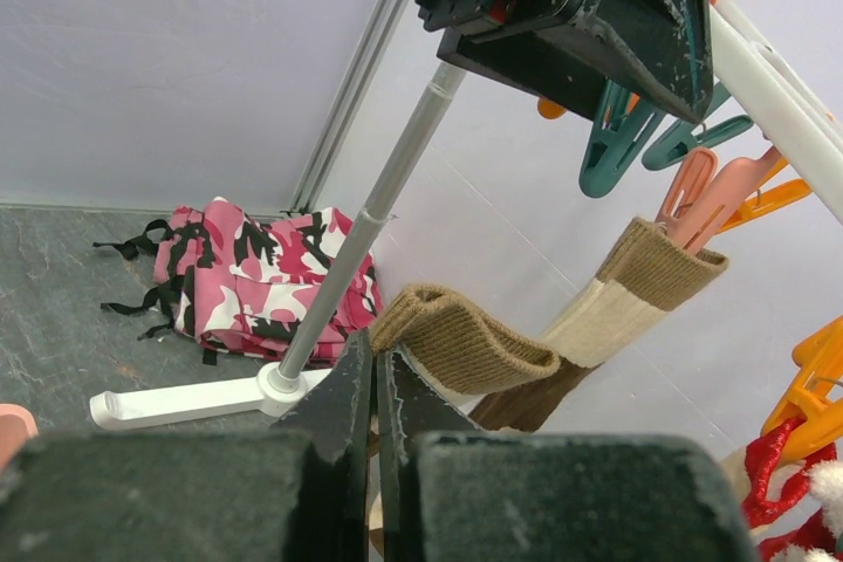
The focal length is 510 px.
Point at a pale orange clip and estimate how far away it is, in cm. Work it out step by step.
Location: (703, 201)
Endpoints: (685, 159), (737, 207)
Apparent size = sqrt((737 - 685)^2 + (207 - 159)^2) = 71 px
Real size: about 2.8 cm
Depth = focal length * real size / apparent size = 510 * 2.8 / 71 = 20.1 cm
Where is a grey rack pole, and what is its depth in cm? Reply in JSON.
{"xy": [437, 96], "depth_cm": 36.6}
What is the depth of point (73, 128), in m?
0.658
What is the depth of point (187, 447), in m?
0.033
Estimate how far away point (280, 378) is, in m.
0.542
